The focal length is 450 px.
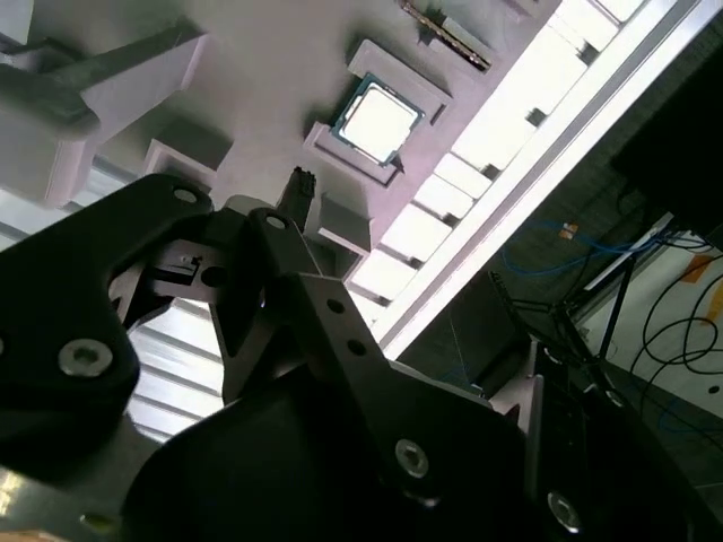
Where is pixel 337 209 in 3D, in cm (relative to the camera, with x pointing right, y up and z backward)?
(-1.4, 3.5, -27.2)

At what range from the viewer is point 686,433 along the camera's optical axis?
1.681 m

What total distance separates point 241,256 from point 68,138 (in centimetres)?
5.6

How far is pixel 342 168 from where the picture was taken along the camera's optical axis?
0.825ft

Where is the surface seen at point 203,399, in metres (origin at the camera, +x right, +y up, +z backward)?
(-0.137, -0.116, -0.391)

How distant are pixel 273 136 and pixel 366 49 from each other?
7.1 cm

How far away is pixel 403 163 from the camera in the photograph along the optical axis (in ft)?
0.869

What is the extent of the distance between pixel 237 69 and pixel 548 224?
1.223 meters

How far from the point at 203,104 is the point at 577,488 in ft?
0.798

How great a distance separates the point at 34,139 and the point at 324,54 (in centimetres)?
15.5

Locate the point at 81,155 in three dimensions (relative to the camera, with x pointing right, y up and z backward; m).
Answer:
(-0.076, 0.031, -0.121)

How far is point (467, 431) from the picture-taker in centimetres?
8.3

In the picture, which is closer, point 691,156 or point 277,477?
point 277,477

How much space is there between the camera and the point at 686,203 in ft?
3.140

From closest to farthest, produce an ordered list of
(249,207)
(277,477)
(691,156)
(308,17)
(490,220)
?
1. (277,477)
2. (249,207)
3. (308,17)
4. (490,220)
5. (691,156)

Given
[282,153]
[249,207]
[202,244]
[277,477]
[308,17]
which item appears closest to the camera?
[277,477]

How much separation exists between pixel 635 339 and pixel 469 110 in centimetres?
137.5

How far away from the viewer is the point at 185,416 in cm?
40.4

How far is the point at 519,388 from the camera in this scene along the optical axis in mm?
112

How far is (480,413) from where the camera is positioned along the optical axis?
90 mm

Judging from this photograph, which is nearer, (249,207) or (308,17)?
(249,207)

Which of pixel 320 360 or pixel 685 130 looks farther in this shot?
pixel 685 130

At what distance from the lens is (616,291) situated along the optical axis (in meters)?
1.213
